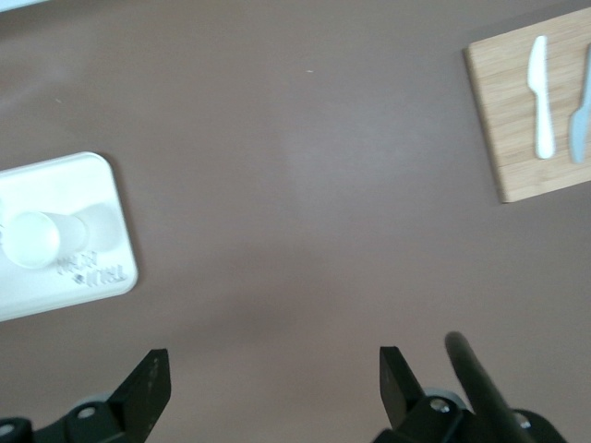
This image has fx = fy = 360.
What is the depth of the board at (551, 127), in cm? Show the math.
Real span ≈ 23.8 cm
Edge pixels: (525, 26), (567, 186)
Apparent span = √((567 − 525)² + (186 − 26)²) = 165 px
Depth = focal length × real span / apparent span = 360 × 23.8 / 165 = 51.9 cm
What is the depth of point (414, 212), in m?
0.538
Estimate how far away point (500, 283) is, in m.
0.543
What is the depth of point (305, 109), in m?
0.531
